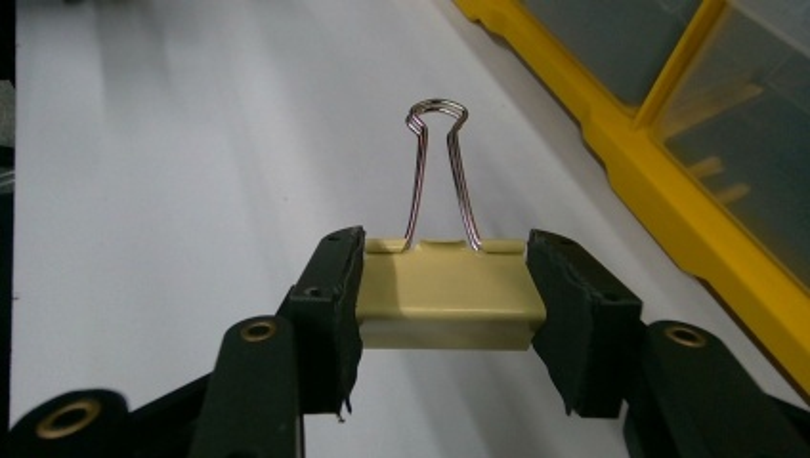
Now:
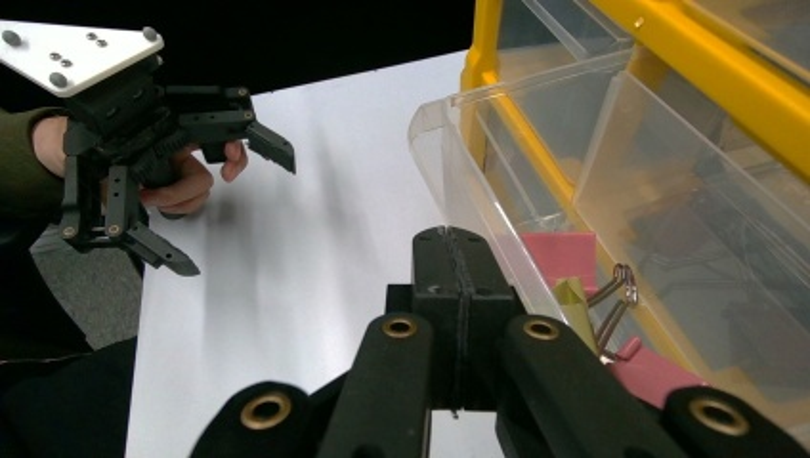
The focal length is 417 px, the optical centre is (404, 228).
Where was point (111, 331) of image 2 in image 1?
hidden
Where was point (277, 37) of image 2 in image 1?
out of view
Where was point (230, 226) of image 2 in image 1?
[128, 4]
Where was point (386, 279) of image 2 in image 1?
[321, 26]
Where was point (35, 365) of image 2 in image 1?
out of view
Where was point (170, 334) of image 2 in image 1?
[68, 116]
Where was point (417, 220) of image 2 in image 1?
out of view
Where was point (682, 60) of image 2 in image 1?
out of view
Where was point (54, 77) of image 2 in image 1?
out of view
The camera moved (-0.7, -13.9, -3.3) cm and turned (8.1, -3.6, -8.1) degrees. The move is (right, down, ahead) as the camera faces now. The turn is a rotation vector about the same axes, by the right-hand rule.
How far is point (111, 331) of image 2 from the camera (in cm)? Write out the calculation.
Match in image 1: hidden, so can't triangulate
Estimated depth ≈ 100.1 cm
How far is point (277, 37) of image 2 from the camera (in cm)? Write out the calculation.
Match in image 1: out of view, so can't triangulate
Estimated depth ≈ 61.2 cm
